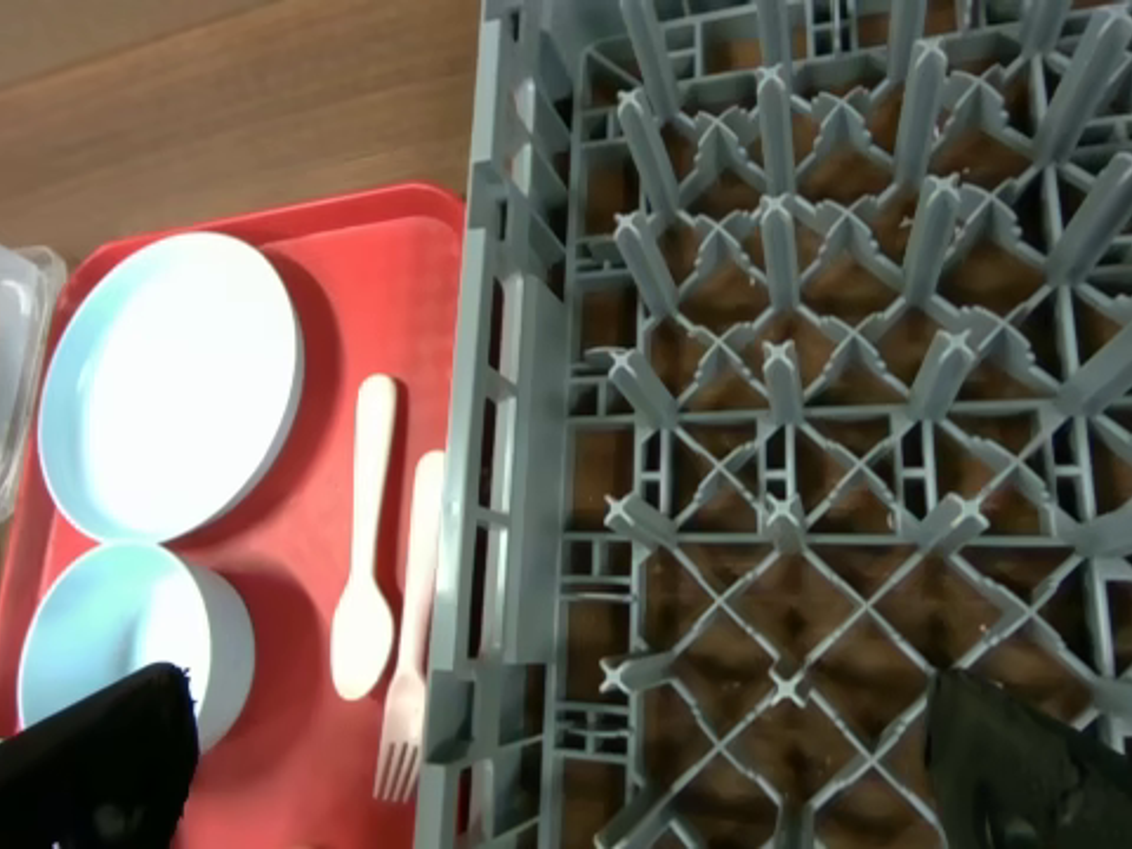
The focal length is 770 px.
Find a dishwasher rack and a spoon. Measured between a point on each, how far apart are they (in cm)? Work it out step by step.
Dishwasher rack: at (517, 354), depth ≈ 31.3 cm
Spoon: at (366, 543), depth ≈ 36.9 cm
Difference in the image plane ≈ 11.5 cm
Depth difference = 36.9 - 31.3 = 5.6 cm
Distance = sqrt(difference in the image plane^2 + depth difference^2) = sqrt(11.5^2 + 5.6^2) = 12.8 cm
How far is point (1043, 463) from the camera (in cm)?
28.8
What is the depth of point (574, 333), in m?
0.361
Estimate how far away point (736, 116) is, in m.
0.354
